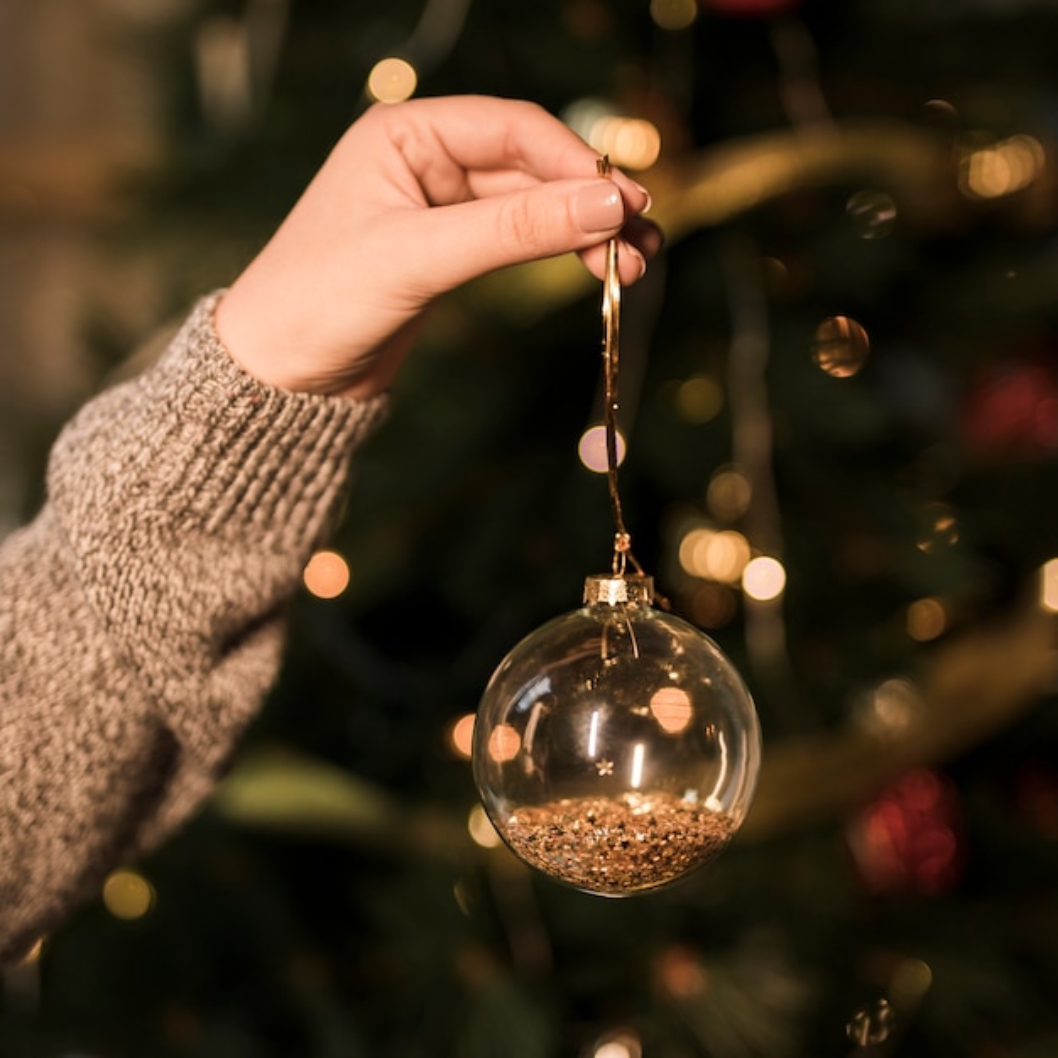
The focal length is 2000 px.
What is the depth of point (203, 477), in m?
0.60
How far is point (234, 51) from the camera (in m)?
0.99
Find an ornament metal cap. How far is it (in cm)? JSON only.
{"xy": [619, 588], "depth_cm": 56.2}
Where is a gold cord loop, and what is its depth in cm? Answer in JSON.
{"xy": [610, 396], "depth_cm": 55.3}
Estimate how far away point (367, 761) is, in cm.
97.5
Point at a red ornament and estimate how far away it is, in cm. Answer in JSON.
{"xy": [910, 837], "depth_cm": 95.2}
